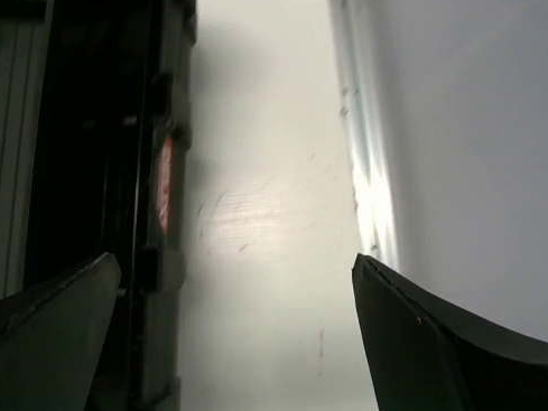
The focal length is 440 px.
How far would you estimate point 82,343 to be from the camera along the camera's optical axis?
11.7 cm

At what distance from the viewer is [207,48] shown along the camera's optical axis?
49.1 centimetres

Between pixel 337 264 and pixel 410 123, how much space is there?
16.1 cm

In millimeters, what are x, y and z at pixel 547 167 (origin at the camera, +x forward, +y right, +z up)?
(271, 165, 23)

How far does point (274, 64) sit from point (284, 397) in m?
0.357

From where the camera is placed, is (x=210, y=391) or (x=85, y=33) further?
(x=210, y=391)

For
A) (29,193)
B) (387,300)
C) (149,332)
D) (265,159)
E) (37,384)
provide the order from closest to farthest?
(37,384), (387,300), (29,193), (149,332), (265,159)

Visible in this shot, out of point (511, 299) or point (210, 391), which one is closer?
point (511, 299)

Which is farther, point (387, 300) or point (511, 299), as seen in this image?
point (511, 299)

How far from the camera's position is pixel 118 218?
0.884 ft

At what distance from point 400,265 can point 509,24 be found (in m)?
0.259

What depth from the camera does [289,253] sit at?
46.3cm

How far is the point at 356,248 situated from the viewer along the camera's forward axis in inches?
18.61

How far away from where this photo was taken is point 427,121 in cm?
41.1

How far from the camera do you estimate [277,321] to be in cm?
45.0

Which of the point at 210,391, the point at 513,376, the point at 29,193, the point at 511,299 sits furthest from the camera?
the point at 210,391

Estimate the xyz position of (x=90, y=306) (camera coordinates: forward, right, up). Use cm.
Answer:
(12.2, -5.3, -2.9)

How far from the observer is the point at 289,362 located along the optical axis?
445 millimetres

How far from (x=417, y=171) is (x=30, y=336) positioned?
40.3 centimetres

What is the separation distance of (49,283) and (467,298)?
34.5cm

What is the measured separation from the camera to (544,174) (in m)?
0.274

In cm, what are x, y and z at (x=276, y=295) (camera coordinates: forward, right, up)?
(45.5, 0.2, -9.3)

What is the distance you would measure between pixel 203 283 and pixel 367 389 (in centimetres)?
19.9
